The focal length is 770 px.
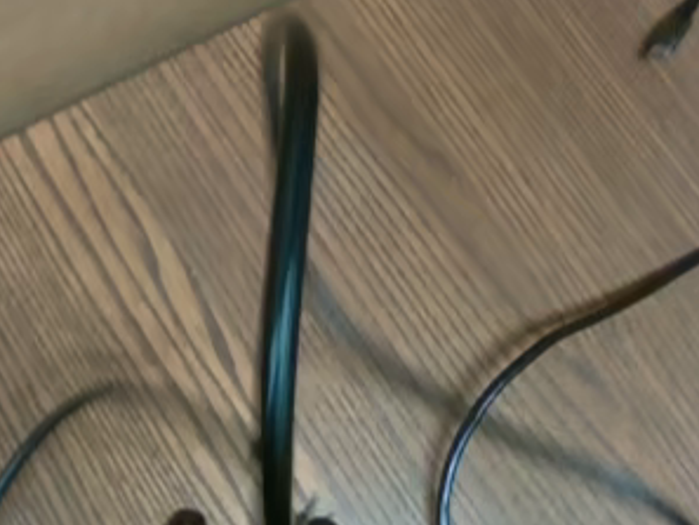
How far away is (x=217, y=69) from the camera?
0.322 m

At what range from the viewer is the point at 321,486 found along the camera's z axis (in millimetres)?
286

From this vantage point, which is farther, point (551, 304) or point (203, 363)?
point (551, 304)

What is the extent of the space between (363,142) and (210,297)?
94 millimetres

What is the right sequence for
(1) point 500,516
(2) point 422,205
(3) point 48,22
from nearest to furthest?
1. (3) point 48,22
2. (1) point 500,516
3. (2) point 422,205

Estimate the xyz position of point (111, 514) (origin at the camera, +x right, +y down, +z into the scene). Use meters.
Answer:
(-0.085, 0.090, 0.265)

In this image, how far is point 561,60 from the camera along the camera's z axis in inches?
14.31

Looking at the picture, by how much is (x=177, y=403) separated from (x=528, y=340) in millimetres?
144

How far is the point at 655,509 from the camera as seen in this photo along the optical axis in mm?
315

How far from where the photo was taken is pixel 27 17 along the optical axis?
0.859 feet

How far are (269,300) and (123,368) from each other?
62 millimetres

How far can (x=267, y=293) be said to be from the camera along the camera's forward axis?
301 millimetres

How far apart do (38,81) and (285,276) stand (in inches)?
4.86

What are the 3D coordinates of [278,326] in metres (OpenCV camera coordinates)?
(-0.028, 0.025, 0.298)

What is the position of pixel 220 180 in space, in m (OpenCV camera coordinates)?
(-0.053, -0.034, 0.309)

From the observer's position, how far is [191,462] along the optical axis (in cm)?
27.6

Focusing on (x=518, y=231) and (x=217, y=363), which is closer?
(x=217, y=363)

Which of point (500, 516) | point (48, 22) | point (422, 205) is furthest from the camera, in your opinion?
point (422, 205)

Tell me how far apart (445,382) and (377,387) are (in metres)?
0.028

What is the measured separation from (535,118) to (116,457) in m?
0.229

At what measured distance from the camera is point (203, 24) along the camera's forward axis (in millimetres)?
323

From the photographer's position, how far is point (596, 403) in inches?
12.67
